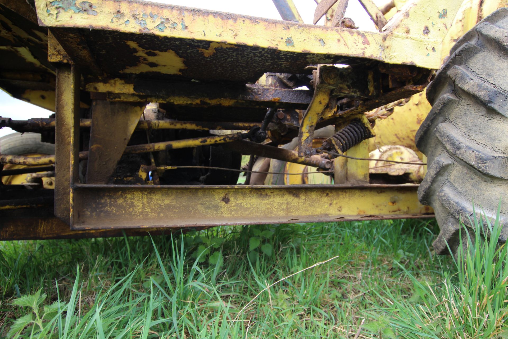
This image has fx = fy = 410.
(1) Report the longest visible dimension of the metal bracket located at [109, 137]. In meters, please. Round it.
Solution: 0.3 meters
(2) Tell me if the metal bracket located at [109, 137] is wider than 0.07 meters.
Solution: Yes
(3) The coil spring or the steel angle bracket located at [315, 107] bigger?
Solution: The steel angle bracket
(4) Depth estimate for the steel angle bracket located at [315, 107], please. In meters, please. Round it.
Solution: 1.5 meters
